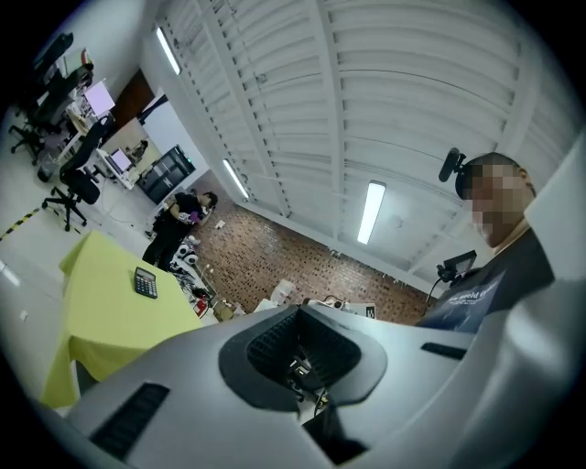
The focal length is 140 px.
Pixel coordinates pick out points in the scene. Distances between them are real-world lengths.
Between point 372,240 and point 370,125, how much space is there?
2093mm

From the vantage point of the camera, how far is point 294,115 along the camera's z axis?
154.6cm

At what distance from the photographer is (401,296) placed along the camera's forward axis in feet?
6.817

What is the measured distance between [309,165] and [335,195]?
25.88 inches

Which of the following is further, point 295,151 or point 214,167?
point 214,167

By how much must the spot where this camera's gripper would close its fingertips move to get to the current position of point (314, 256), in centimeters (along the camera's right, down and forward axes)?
(37.5, 39.6, 280.5)

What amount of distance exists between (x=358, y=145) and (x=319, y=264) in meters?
2.193

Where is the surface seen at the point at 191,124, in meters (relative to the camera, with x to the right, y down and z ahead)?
(-2.575, -2.757, 2.377)

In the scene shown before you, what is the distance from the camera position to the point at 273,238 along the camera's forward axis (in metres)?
3.428

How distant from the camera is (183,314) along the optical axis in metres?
0.528

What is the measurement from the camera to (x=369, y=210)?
5.212 feet

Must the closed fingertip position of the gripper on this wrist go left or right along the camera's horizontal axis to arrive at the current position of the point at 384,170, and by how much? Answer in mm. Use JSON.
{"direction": "right", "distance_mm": 1091}

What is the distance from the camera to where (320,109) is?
1.306 metres

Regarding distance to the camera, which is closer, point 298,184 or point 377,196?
point 377,196

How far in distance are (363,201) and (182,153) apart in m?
8.815

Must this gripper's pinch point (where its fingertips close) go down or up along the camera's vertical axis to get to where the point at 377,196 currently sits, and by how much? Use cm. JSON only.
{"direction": "up", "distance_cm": 48.6}

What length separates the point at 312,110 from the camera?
4.472 ft

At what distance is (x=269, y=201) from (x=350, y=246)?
2.594 m

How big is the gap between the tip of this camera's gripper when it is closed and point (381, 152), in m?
1.877

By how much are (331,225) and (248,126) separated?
2.549 meters

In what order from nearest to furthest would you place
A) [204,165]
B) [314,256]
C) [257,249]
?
[314,256] → [257,249] → [204,165]

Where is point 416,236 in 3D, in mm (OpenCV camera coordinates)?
(1950, 15, 1858)

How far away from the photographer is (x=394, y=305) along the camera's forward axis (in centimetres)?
202.9

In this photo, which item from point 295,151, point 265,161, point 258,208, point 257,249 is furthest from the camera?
point 258,208

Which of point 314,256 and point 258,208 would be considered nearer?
point 314,256

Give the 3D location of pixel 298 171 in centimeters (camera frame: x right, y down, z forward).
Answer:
(2.8, -117.3, 240.3)

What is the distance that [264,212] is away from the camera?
13.201 ft
